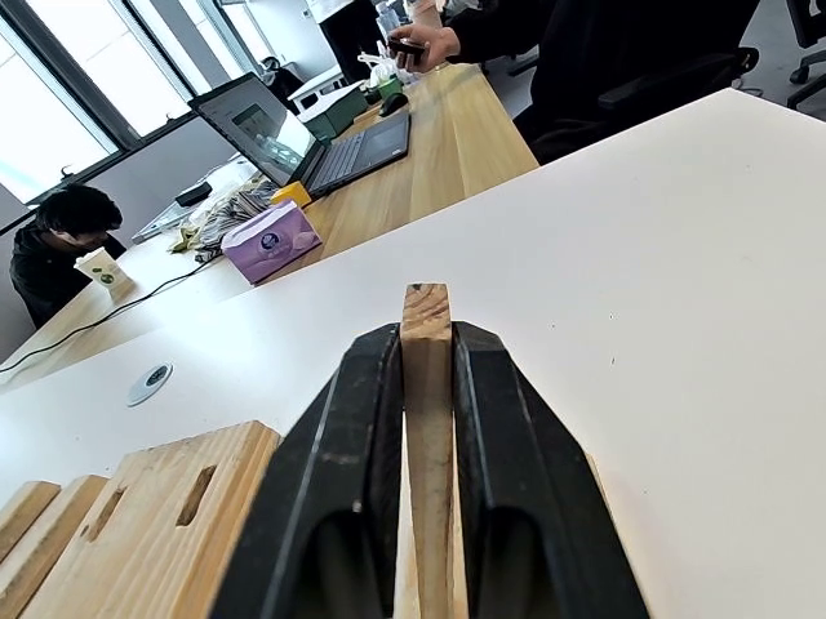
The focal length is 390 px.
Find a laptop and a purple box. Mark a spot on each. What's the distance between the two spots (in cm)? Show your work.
Laptop: at (241, 110), depth ≈ 82.4 cm
Purple box: at (279, 235), depth ≈ 56.5 cm
Gap in the image plane ≈ 36.1 cm
Depth gap = 82.4 − 56.5 = 25.9 cm
Distance = √(gap in the image plane² + depth gap²) = √(36.1² + 25.9²) = 44.4 cm
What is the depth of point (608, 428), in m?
0.20
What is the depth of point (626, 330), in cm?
23.2
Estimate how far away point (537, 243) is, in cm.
33.2
